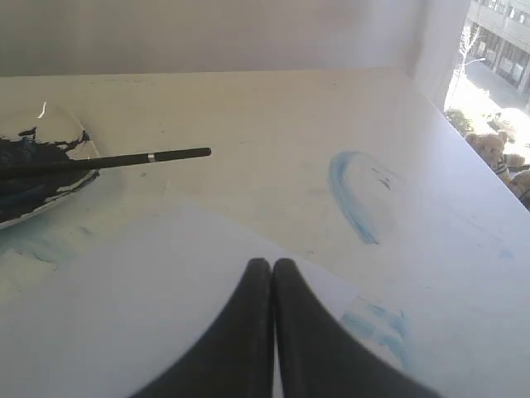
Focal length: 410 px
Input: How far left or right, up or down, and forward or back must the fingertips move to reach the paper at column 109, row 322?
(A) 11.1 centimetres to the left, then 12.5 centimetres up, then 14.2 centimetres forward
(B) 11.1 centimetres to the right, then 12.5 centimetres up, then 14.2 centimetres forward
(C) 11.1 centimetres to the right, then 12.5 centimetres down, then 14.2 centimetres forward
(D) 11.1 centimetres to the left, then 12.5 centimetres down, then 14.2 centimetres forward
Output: (D) 11.1 centimetres to the left, then 12.5 centimetres down, then 14.2 centimetres forward
